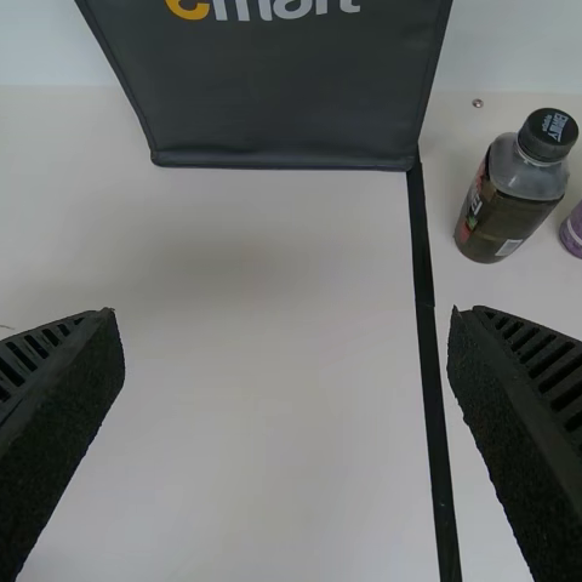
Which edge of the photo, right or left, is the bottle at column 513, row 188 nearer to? Right
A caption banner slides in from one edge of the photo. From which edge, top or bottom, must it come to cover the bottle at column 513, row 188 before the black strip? Top
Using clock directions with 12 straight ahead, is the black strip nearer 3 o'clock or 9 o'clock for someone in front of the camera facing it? 9 o'clock
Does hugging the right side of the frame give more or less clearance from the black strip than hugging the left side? Less
